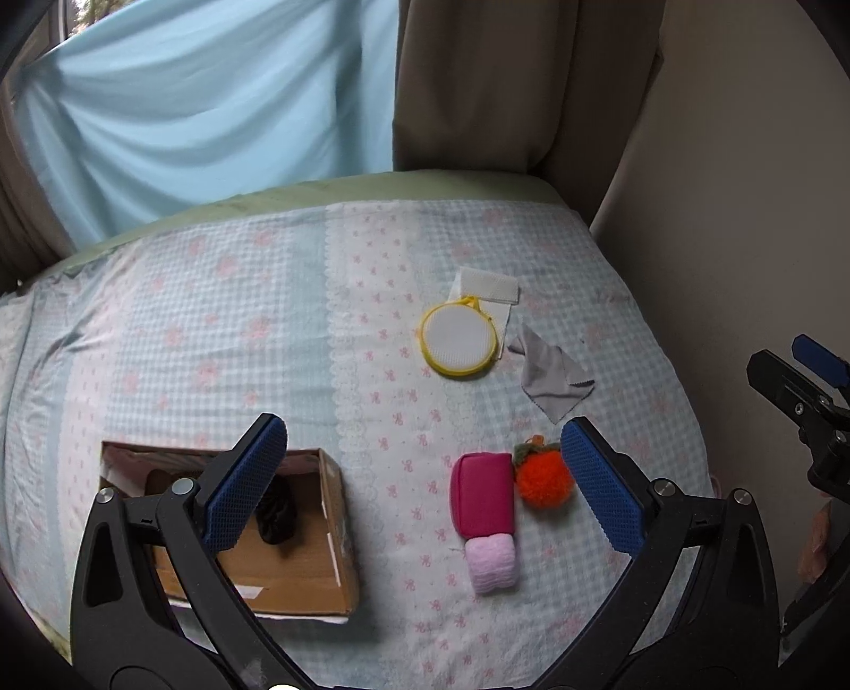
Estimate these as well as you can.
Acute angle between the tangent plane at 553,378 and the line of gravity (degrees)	89
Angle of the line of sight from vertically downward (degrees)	28
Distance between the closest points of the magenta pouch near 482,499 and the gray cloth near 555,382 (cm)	9.7
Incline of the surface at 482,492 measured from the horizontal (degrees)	8
